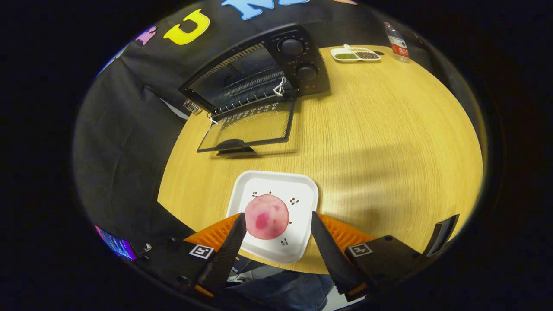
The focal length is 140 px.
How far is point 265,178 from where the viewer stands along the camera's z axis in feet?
0.758

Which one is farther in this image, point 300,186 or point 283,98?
point 283,98

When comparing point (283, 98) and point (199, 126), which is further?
point (199, 126)

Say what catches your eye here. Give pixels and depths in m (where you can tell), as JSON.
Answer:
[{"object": "white square plate", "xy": [303, 194], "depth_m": 0.196}, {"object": "white divided dish", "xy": [355, 54]}, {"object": "round wooden table", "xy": [380, 129], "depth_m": 0.180}, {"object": "plastic bottle", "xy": [397, 42]}, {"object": "black toaster oven", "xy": [259, 68], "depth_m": 0.377}, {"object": "wire rack", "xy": [254, 93]}]

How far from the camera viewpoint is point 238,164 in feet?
0.939

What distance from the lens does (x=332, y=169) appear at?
0.195 m

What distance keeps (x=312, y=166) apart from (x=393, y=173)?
0.125 metres

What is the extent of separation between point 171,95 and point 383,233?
1.262m

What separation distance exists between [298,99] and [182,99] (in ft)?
3.055

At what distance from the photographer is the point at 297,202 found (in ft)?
0.639

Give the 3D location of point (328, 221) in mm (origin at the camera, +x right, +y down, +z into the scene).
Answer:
(46, 66, 118)

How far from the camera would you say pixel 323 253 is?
0.291 feet

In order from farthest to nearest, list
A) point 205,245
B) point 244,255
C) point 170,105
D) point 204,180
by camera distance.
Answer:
point 170,105
point 204,180
point 244,255
point 205,245

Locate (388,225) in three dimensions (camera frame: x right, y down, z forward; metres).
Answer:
(0.140, 0.095, 0.123)

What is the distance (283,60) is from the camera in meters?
0.181

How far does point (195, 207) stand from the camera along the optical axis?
298 millimetres

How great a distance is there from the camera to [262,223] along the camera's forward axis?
0.196 metres

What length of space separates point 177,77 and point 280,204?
1.024 m
